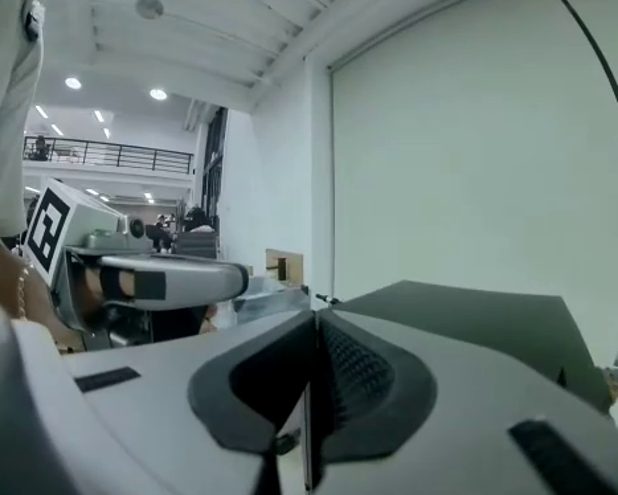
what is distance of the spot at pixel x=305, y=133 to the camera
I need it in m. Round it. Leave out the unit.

1.3

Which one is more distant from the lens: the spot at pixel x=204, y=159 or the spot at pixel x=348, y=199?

spot at pixel x=204, y=159

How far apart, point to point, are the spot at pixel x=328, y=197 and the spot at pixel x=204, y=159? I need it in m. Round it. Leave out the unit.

5.3

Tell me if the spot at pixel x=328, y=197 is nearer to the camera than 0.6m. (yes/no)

no

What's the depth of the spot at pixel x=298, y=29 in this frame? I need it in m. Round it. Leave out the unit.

1.0

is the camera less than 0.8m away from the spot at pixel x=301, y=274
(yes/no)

no

